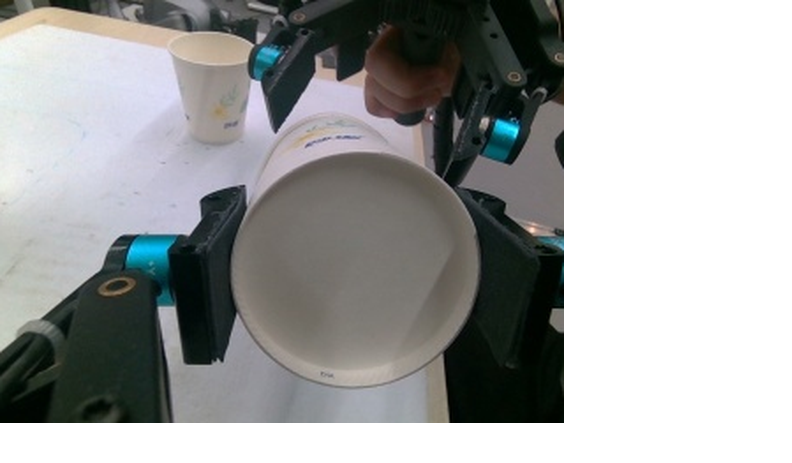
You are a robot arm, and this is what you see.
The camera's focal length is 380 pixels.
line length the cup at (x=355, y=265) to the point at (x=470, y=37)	13.1 centimeters
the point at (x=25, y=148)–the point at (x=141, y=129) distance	9.3 centimeters
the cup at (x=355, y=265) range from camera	8.4 centimeters
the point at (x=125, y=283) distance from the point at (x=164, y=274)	1.1 centimeters
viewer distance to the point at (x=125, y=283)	7.2 centimeters
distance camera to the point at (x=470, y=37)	15.8 centimeters
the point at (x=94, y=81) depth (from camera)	43.2 centimeters
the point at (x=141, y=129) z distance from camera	37.3 centimeters
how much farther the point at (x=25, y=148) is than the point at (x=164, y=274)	25.4 centimeters
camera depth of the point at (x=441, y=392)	20.9 centimeters
